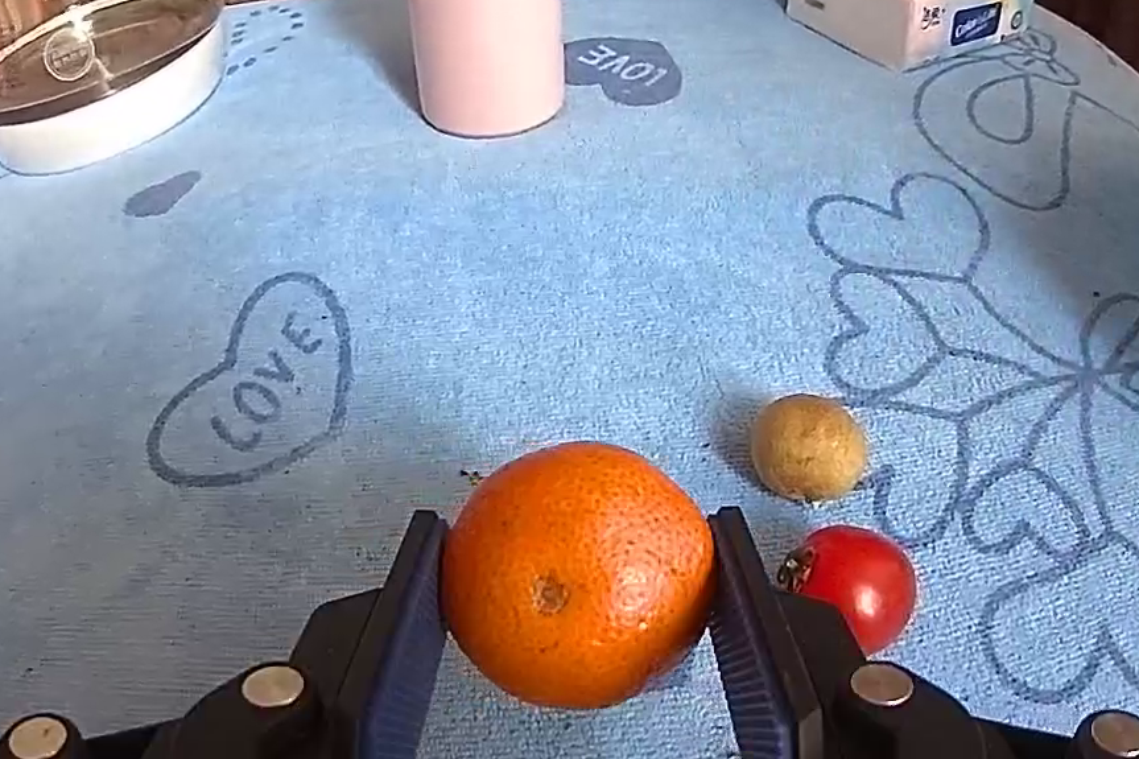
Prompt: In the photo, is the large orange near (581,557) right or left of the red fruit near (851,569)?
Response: left

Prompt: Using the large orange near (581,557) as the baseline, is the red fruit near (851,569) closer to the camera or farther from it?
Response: farther

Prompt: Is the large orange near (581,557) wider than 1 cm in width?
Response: yes

